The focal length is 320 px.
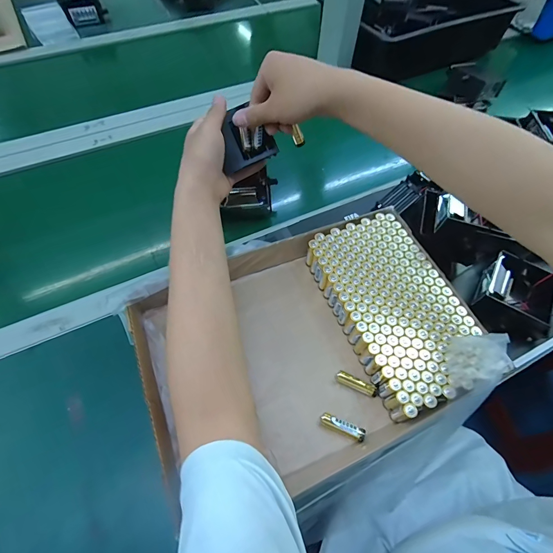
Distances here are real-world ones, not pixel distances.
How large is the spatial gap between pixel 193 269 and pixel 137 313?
0.124 metres

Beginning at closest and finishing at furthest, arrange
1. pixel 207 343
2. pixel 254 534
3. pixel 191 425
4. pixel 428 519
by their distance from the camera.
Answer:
pixel 254 534
pixel 191 425
pixel 207 343
pixel 428 519

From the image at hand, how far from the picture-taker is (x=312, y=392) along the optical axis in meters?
0.383

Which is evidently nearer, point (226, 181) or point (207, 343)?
point (207, 343)

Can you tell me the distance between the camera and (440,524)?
36.6 centimetres

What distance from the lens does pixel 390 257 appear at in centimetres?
42.9

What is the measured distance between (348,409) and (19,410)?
568mm

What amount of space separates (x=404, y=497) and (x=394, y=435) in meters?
0.098

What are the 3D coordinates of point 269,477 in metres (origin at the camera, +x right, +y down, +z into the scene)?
(-0.006, 0.164, 0.266)

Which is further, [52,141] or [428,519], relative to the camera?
[52,141]

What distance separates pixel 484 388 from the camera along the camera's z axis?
348 mm

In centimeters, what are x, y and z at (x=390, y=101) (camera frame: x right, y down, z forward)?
(11.0, -17.0, 31.6)

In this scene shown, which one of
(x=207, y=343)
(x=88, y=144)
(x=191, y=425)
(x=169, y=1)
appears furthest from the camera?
(x=169, y=1)

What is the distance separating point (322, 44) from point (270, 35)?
3.323 feet

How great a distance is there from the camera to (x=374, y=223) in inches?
17.88

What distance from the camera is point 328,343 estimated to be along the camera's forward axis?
411 millimetres

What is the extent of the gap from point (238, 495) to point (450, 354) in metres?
0.267

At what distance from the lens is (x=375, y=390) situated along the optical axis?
378 mm

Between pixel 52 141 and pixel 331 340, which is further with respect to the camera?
pixel 52 141

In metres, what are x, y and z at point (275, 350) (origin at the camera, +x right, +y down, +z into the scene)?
(-0.002, 0.092, 0.406)

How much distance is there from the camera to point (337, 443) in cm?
35.4

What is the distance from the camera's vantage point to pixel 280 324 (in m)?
0.423

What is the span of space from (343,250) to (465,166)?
0.168 m
